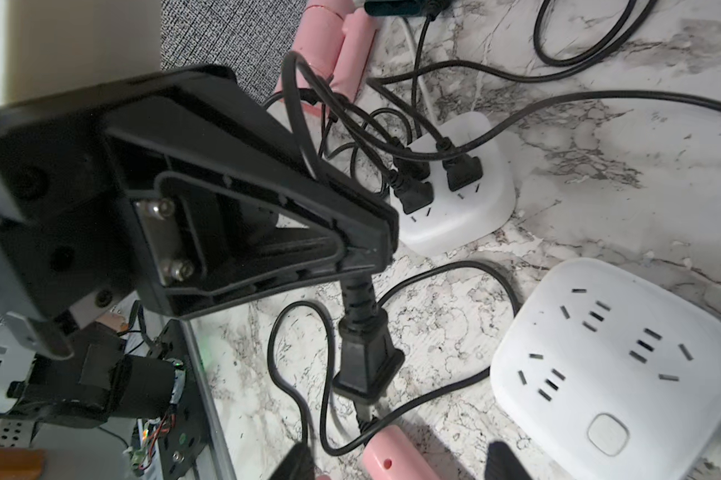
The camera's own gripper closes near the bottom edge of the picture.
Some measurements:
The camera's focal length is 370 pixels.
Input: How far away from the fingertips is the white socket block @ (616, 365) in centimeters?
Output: 14.4cm
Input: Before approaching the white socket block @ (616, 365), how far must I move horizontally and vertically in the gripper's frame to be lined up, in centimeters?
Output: 10.8cm right, then 4.3cm down
